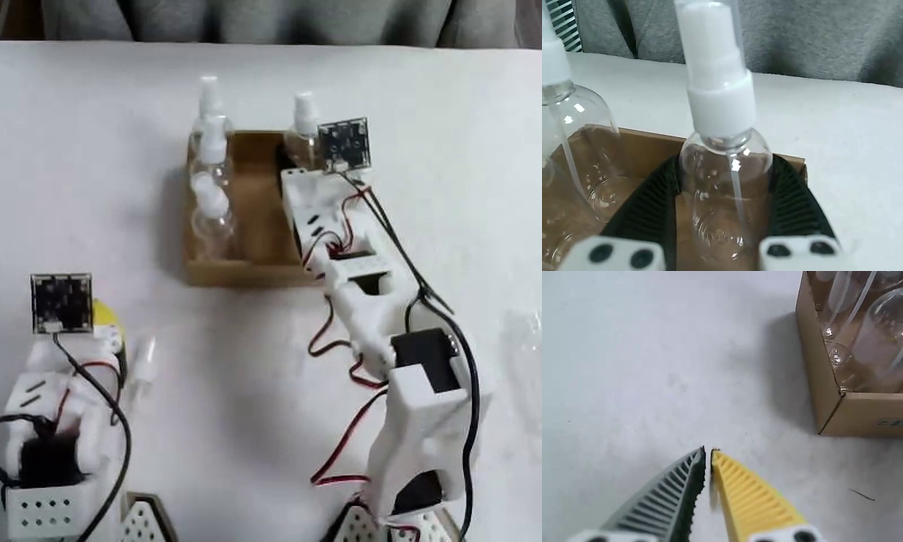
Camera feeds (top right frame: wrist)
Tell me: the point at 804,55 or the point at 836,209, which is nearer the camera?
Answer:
the point at 836,209
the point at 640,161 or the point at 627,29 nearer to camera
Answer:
the point at 640,161
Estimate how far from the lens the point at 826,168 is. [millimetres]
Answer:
about 197 millimetres
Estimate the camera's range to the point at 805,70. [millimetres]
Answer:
about 283 millimetres
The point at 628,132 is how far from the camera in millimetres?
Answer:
about 161 millimetres
